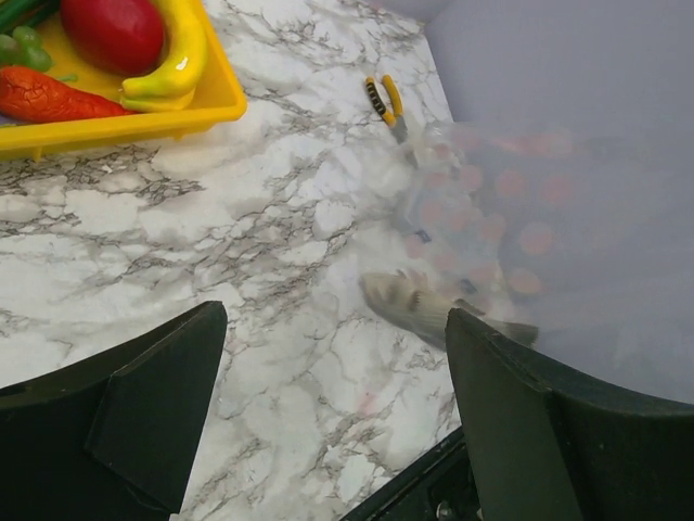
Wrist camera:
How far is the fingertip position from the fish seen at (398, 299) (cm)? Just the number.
43.0

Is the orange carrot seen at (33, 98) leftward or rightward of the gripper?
left

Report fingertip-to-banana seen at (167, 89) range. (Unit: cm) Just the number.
32.2

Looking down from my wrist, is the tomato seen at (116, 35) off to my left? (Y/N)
Y

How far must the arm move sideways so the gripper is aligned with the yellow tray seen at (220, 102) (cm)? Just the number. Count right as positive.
-12.4

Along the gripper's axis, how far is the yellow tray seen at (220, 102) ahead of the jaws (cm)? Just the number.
31.8

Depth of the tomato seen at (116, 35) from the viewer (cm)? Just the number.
35.1

